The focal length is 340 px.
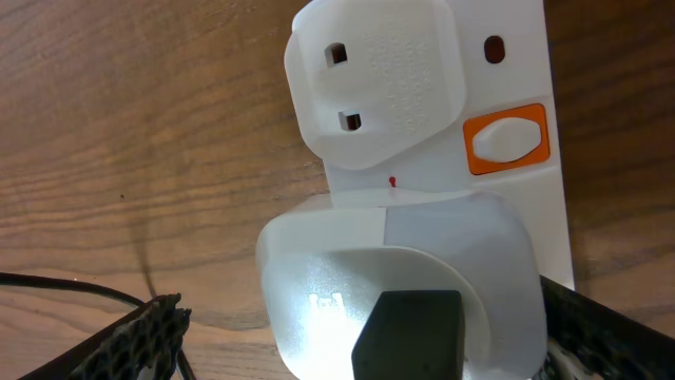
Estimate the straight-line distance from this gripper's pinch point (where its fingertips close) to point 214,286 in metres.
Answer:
0.102

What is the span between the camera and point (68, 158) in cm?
19.0

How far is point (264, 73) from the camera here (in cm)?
13.6

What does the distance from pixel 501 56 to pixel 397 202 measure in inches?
1.77

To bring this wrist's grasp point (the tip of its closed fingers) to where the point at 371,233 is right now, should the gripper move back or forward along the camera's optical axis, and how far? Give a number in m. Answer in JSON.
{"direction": "back", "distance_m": 0.020}

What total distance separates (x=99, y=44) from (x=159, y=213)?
3.36 inches

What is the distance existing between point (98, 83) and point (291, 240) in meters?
0.151

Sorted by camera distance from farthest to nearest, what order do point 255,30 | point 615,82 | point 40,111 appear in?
point 40,111 > point 255,30 > point 615,82

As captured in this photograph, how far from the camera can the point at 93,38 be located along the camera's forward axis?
0.161 meters

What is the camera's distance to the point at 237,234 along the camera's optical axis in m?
0.161

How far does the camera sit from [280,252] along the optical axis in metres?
0.083

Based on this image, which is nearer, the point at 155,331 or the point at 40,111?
the point at 155,331

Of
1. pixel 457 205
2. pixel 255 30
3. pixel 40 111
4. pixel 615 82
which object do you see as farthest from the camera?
pixel 40 111

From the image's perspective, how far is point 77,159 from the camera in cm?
18.8

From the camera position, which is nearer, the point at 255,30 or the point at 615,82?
the point at 615,82

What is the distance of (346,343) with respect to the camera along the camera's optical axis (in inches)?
3.25

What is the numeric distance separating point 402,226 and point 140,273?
0.582 feet

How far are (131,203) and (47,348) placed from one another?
16.9 cm

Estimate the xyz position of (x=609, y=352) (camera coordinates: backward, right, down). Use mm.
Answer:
(-61, 50, 30)

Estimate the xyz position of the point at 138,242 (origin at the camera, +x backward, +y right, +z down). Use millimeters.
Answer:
(-187, -107, 29)

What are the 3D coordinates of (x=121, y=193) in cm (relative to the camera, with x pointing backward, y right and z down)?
(-18.2, -11.4, 0.3)

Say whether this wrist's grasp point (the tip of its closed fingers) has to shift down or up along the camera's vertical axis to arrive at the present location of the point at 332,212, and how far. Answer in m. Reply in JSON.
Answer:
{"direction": "up", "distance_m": 0.029}

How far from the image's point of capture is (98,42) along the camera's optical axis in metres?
0.161

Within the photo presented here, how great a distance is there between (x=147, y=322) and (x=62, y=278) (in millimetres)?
201

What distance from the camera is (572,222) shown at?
0.109 meters

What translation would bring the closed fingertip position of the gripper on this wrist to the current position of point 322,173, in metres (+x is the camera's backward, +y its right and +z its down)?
(-0.042, -0.005, -0.041)

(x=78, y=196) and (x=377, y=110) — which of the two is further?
(x=78, y=196)
